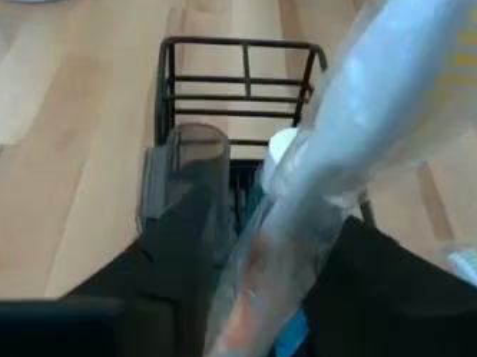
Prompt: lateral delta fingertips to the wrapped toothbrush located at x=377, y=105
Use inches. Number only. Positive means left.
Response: -0.6

